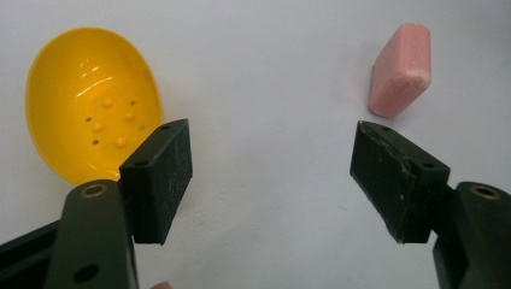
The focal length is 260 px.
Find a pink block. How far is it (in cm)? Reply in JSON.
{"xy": [400, 69], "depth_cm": 20.5}
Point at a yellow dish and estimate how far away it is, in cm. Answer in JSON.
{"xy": [90, 102], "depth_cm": 18.9}
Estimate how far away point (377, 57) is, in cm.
26.8
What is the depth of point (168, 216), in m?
0.09
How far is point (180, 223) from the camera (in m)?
0.18
